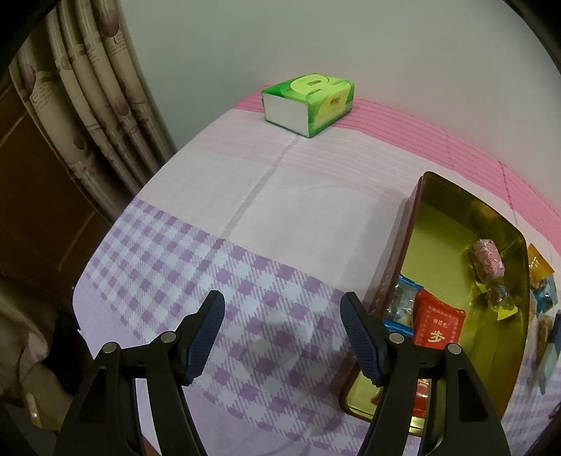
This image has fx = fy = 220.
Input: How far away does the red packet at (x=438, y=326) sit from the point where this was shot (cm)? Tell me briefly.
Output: 13.8 centimeters from the camera.
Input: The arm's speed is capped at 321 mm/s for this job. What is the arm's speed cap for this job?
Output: 321 mm/s
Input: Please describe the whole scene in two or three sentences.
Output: A table with a pale purple and white checked covering has a green and white box near its back edge and an open, dark-rimmed container on the right with a few small wrapped items inside. More small items sit at the right edge of the view, and patterned curtains hang on the left. Black gripper fingers reach in from the bottom.
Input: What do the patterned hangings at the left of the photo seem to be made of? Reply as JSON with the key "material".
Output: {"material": "fabric"}
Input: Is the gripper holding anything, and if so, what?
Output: The gripper does not appear to be holding anything.
